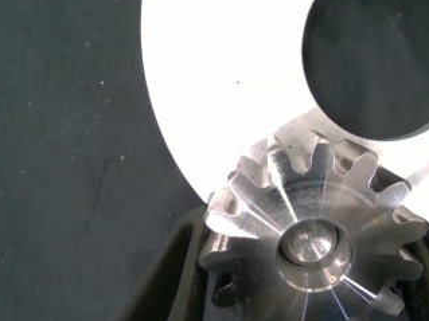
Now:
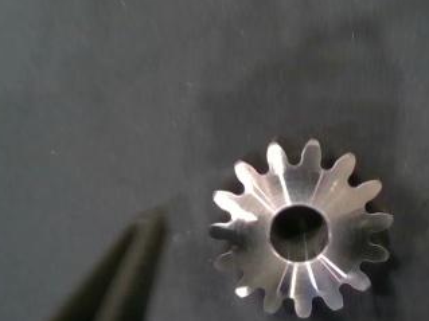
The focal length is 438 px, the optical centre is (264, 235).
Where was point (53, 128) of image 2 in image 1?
out of view
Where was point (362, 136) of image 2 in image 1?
[25, 107]
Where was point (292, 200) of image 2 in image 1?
moved
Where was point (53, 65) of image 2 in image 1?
out of view
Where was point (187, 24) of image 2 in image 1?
out of view
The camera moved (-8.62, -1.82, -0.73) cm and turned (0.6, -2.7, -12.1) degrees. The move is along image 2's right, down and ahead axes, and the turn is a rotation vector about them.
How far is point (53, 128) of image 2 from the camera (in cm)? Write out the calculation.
Match in image 1: out of view, so can't triangulate
Estimated depth ≈ 14.2 cm
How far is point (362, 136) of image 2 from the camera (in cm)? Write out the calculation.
Match in image 1: (25, 107)
Lens distortion: small
With the camera's turn undone = (25, 107) rotated by (-0.6, 2.7, 12.1) degrees = (82, 71)
Shift in x = 82 - 362 = -280 px
Pixels from centre = 82 - 264 = -182 px
Depth = (focal length * move right - pixels from centre * move ahead) / shift = (438 * (-8.62) - (-182) * (-0.73)) / (-280) = (-3775.56 - 132.86) / (-280) = -3908.42 / (-280) = 14.0 cm
